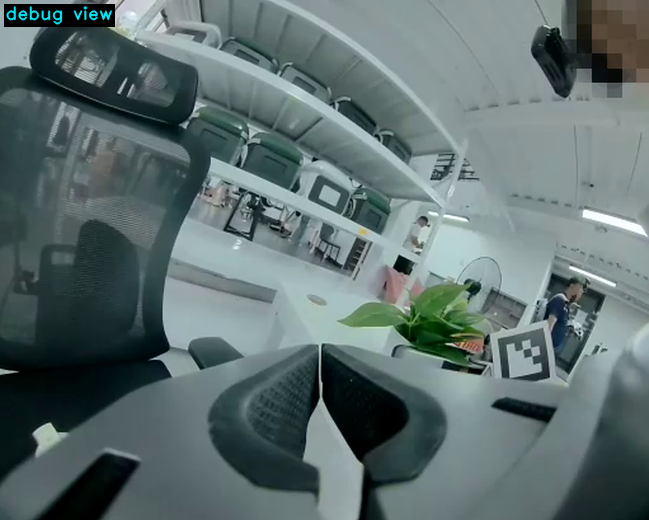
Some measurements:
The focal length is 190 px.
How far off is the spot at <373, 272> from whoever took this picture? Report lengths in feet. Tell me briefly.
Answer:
Approximately 6 feet.
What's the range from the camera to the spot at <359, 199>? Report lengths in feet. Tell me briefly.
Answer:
About 4 feet.
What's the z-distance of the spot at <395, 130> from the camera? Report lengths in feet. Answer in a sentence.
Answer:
The depth is 4 feet.
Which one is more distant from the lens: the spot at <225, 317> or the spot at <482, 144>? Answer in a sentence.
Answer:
It would be the spot at <482, 144>.
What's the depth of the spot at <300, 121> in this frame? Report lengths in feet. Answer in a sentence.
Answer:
It's 3 feet away.
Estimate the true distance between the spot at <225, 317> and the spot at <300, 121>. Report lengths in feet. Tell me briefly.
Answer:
approx 4 feet
